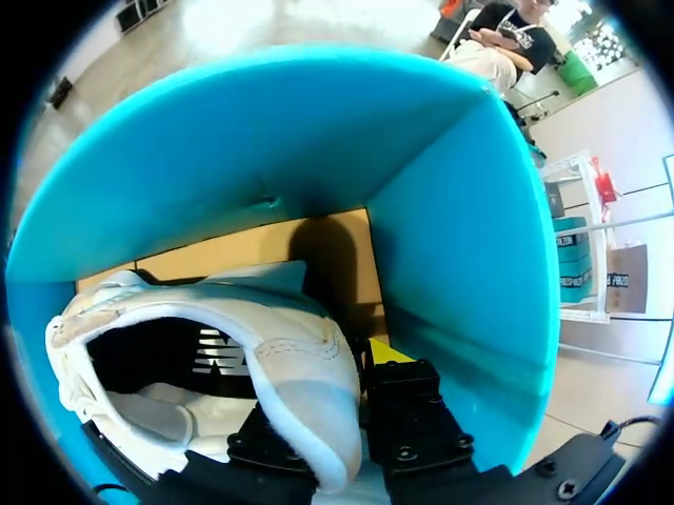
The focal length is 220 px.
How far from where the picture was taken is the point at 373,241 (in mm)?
168

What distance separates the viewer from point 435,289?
0.10 m

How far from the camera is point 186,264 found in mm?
139

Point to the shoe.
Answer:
[212,327]

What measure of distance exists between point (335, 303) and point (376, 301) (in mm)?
32

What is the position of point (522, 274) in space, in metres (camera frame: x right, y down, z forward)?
(0.048, 0.004, 0.049)

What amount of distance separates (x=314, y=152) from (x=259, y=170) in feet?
0.07

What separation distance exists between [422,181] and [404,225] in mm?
31

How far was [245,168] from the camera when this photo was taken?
6.9 cm

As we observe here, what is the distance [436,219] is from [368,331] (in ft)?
0.37

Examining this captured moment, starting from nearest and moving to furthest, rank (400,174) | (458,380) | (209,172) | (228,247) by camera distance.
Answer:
(209,172)
(458,380)
(400,174)
(228,247)

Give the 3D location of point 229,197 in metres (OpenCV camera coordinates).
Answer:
(-0.056, -0.028, 0.087)

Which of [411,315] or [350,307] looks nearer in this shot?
[411,315]

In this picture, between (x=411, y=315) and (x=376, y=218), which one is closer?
(x=411, y=315)

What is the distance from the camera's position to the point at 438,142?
2.79 inches

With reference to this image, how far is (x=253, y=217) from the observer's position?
0.13 metres

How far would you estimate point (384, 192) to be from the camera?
12.9 centimetres

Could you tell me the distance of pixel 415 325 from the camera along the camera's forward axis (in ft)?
0.41
